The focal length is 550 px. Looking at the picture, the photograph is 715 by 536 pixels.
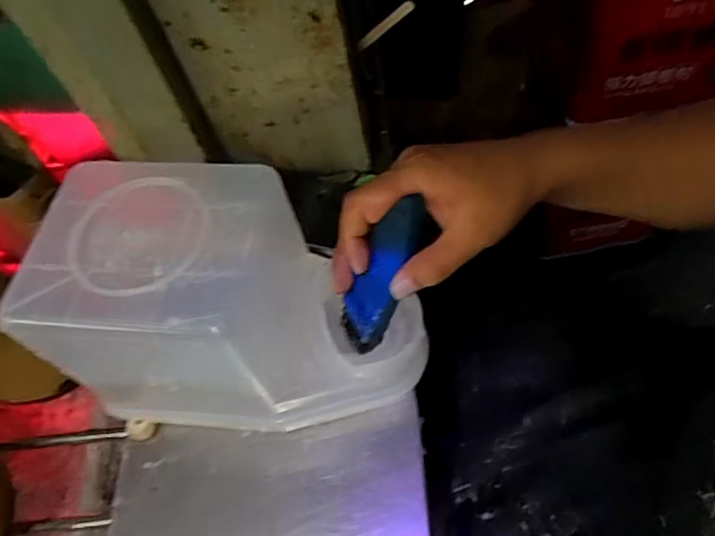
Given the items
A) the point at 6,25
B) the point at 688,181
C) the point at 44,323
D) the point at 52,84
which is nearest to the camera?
the point at 44,323

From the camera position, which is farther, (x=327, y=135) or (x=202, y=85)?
(x=327, y=135)

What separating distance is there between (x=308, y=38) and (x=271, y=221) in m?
0.169

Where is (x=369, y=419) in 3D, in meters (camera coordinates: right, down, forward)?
(0.010, 0.120, 0.432)

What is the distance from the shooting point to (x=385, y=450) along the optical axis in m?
0.421

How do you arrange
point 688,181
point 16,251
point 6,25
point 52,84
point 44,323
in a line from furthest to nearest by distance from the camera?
point 16,251 > point 52,84 > point 6,25 > point 688,181 > point 44,323

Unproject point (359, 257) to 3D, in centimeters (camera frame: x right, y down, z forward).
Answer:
(0.2, -0.6, 35.1)

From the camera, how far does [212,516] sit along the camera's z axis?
414 millimetres

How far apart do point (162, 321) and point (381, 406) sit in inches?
7.52

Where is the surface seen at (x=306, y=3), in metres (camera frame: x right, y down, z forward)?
(-0.038, -0.197, 0.412)

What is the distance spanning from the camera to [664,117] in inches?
14.71

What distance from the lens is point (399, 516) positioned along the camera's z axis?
39.5 centimetres

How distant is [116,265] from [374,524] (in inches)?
9.83

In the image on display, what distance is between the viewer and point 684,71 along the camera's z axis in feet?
2.357

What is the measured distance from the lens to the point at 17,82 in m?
0.477

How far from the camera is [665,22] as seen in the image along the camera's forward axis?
25.34 inches

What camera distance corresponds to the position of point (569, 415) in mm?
470

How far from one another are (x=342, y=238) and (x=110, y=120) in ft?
0.844

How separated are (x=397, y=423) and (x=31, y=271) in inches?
10.70

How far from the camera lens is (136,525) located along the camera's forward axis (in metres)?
0.417

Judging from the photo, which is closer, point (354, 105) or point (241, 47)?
point (241, 47)

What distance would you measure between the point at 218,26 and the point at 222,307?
0.237 meters

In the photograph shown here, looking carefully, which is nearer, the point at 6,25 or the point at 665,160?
the point at 665,160
